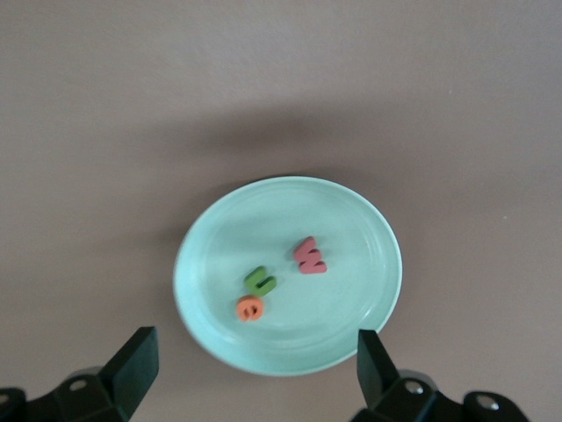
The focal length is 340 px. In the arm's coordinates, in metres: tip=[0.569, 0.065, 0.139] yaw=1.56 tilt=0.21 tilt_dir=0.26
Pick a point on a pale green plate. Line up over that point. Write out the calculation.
Pale green plate: pixel (351, 308)
Going straight down, the gripper lands at: (259, 230)
Offset right in the picture ≈ 0.085 m
Offset up in the picture ≈ -0.082 m
Picture right, in the arm's axes = (cos(yaw), sin(yaw)) = (cos(1.56), sin(1.56)) = (0.011, 1.000)
Picture up, in the arm's axes = (-sin(yaw), cos(yaw)) = (-1.000, 0.011)
Move = offset right × picture right + offset up × picture up = 0.085 × (0.011, 1.000) + (-0.082) × (-1.000, 0.011) = (0.083, 0.084) m
Target = tip + move = (0.569, 0.065) + (0.083, 0.084) = (0.652, 0.149) m
Length of the move = √(0.083² + 0.084²) = 0.118 m
Lined up already (within 0.02 m)? 0.118 ≥ 0.02, so no
